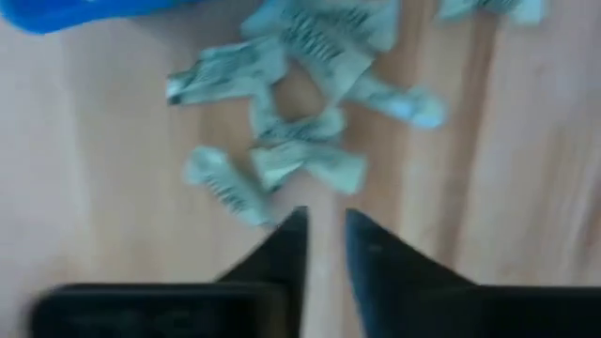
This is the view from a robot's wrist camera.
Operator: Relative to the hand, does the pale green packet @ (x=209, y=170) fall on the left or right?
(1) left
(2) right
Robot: 1
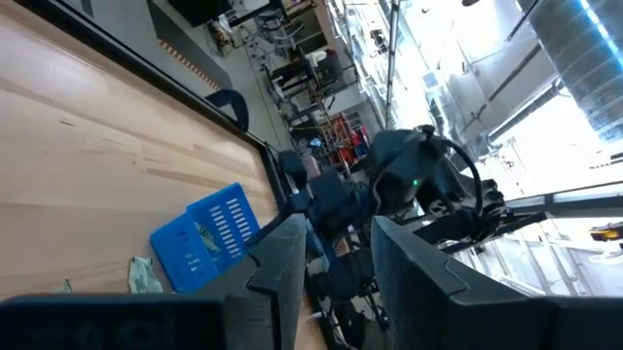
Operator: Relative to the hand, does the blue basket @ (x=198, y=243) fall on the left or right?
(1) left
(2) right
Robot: 1
